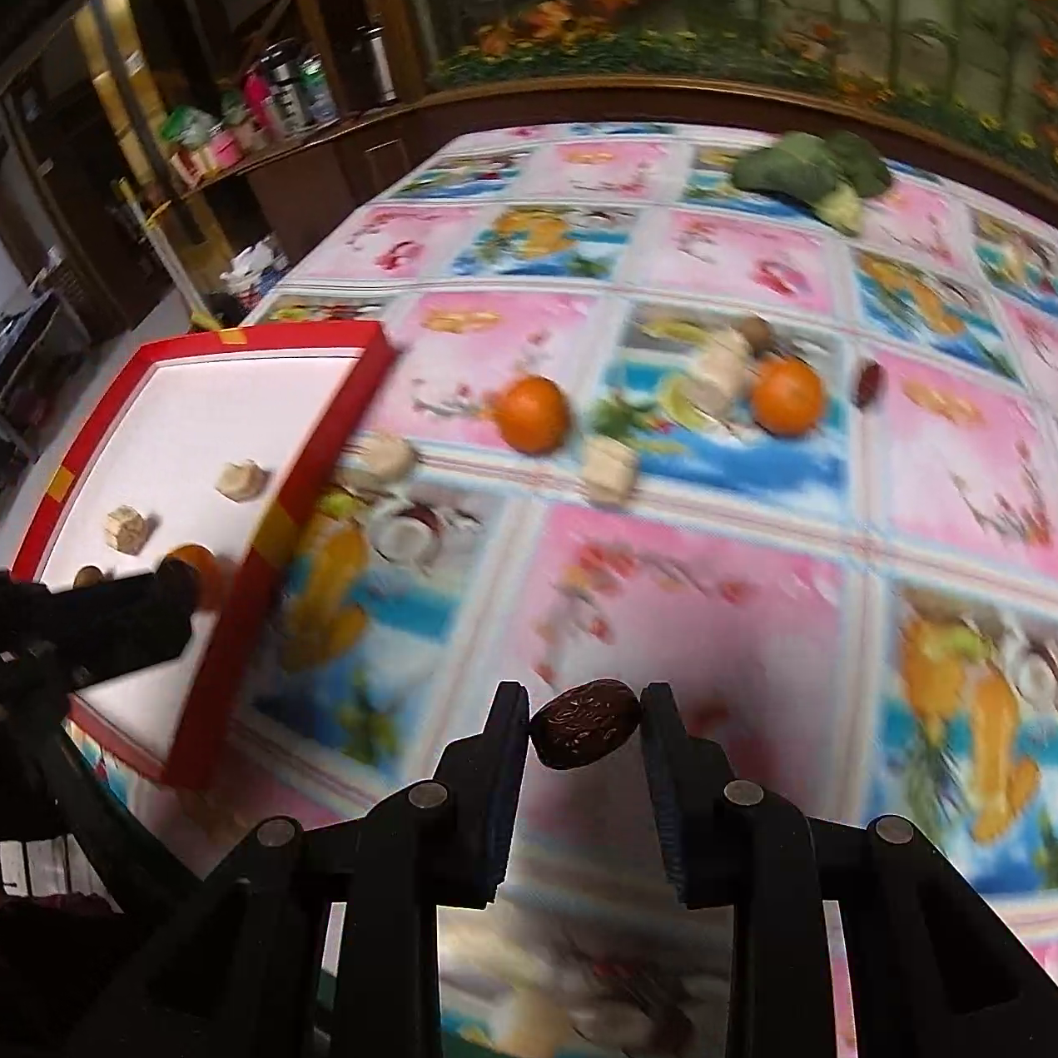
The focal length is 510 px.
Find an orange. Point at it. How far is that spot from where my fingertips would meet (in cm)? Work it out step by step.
Where the fingertips would meet: at (583, 706), depth ≈ 12.9 cm
Orange: at (532, 414), depth ≈ 20.7 cm
Forward = object depth − fingertip depth = 20.7 − 12.9 = 7.8 cm
Right of the fingertips ≈ -2.1 cm
Down from the fingertips ≈ -9.9 cm
Straight-line distance = √(forward² + right² + down²) = √(7.8² + (-2.1)² + (-9.9)²) = 12.8 cm
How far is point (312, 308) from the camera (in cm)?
31.8
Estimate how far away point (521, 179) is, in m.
0.40
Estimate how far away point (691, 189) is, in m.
0.36
